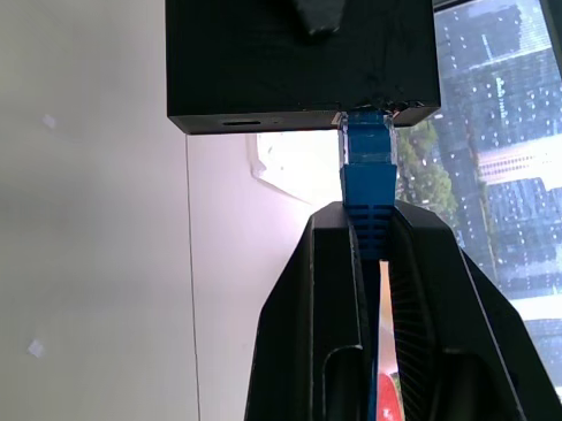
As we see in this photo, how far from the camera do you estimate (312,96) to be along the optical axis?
0.09 metres

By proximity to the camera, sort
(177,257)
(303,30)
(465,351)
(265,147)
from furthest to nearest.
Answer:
(265,147)
(177,257)
(303,30)
(465,351)

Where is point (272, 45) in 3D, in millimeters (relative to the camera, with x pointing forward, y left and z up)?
(91, 2, 34)

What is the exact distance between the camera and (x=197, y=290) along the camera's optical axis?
1.060ft

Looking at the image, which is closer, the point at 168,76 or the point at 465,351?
the point at 465,351

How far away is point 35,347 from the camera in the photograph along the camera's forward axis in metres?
0.19

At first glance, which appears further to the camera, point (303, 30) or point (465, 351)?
point (303, 30)

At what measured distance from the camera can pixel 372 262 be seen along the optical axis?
0.296 feet

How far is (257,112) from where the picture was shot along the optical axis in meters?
0.09

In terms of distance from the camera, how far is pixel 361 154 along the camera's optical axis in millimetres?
90

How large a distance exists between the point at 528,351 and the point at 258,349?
0.04 m

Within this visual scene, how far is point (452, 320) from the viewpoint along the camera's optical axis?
63 millimetres

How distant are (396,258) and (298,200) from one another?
41.2cm

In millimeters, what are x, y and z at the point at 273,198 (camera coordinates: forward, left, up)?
(444, 7, 12)

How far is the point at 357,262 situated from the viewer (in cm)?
7.4

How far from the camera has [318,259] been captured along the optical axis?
0.243 ft

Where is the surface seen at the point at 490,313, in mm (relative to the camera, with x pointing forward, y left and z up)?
(69, -32, -16)

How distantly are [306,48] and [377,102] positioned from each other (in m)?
0.02

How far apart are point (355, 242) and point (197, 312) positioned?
25.7cm

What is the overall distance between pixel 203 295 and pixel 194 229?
0.156ft

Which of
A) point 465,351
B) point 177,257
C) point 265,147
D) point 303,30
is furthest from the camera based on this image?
point 265,147

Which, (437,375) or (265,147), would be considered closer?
(437,375)

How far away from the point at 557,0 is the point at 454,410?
3.251 ft
